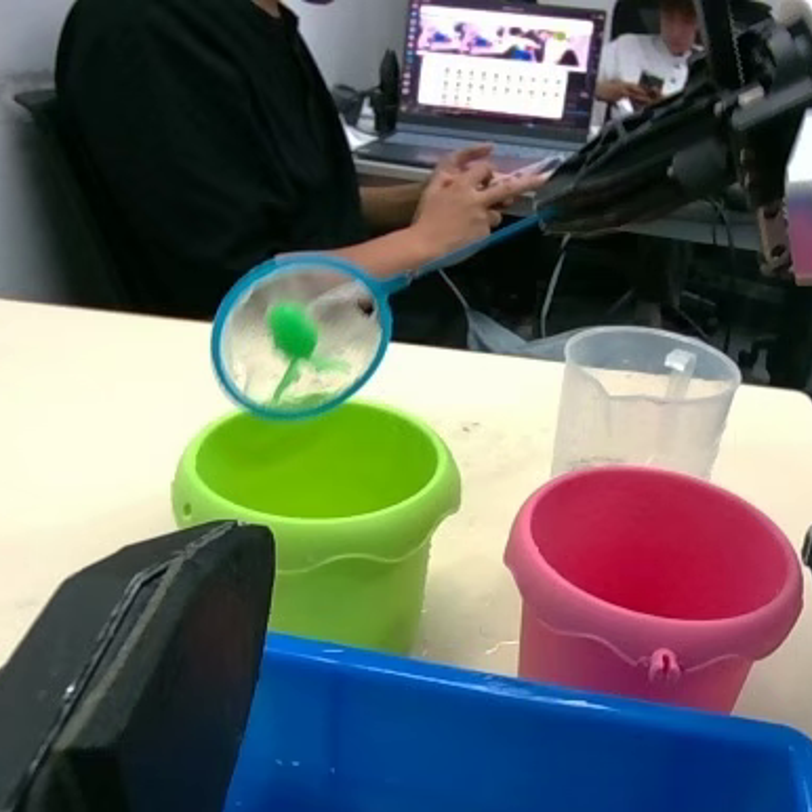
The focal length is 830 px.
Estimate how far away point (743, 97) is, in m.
0.259
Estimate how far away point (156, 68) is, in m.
0.822
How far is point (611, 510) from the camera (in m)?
0.341
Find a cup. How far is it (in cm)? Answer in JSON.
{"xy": [306, 489], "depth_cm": 36.4}
